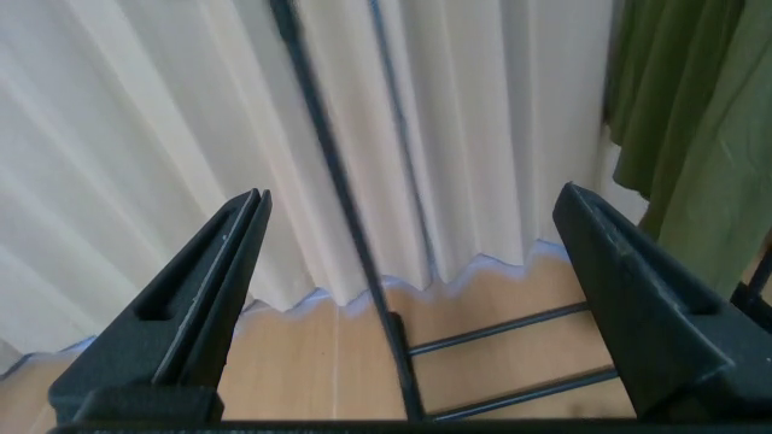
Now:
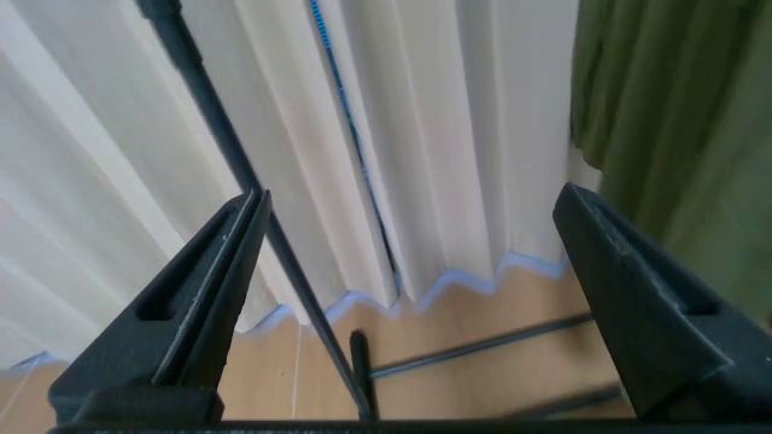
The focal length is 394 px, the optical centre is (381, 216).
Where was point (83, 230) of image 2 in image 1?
[146, 213]
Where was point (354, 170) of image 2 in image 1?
[400, 153]
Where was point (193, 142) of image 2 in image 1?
[256, 127]
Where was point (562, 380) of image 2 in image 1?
[592, 356]
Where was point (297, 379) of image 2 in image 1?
[336, 359]
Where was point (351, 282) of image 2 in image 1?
[387, 268]
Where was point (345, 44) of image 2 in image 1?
[400, 35]
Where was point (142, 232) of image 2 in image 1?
[199, 215]
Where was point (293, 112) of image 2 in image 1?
[348, 99]
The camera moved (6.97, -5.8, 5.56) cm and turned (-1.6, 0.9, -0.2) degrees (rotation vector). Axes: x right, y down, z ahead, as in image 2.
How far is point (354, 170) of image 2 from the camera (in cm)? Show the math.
Match in image 1: (400, 153)
Lens distortion: small
Corrected for the turn = (400, 153) rotated by (1.6, -0.9, 0.2) degrees = (394, 142)
Parallax in x = 394 - 354 = 40 px
Pixels from centre = 394 - 381 = 13 px
Depth = (focal length · move right - pixels from centre · move ahead) / parallax = (394 · 6.97 - 13 · 5.56) / 40 = (2746.18 - 72.28) / 40 = 2673.9 / 40 = 66.8 cm
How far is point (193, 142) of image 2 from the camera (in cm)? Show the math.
Match in image 1: (256, 127)
Lens distortion: small
Corrected for the turn = (256, 127) rotated by (1.6, -0.9, 0.2) degrees = (249, 114)
Parallax in x = 249 - 193 = 56 px
Pixels from centre = 249 - 381 = -132 px
Depth = (focal length · move right - pixels from centre · move ahead) / parallax = (394 · 6.97 - (-132) · 5.56) / 56 = (2746.18 - (-733.92)) / 56 = 3480.1 / 56 = 62.1 cm
